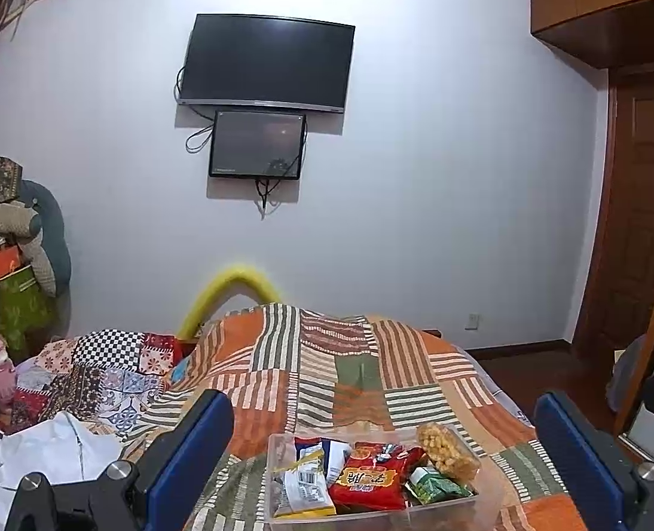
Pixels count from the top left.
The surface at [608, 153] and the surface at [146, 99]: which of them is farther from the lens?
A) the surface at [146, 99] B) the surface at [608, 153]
B) the surface at [608, 153]
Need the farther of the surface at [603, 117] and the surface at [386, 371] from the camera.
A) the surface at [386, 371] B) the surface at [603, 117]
B) the surface at [603, 117]
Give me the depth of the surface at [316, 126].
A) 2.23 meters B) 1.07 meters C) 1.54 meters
C) 1.54 meters
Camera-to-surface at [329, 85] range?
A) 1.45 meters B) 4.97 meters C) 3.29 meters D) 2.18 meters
A) 1.45 meters
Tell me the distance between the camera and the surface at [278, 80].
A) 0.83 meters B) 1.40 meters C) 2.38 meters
B) 1.40 meters
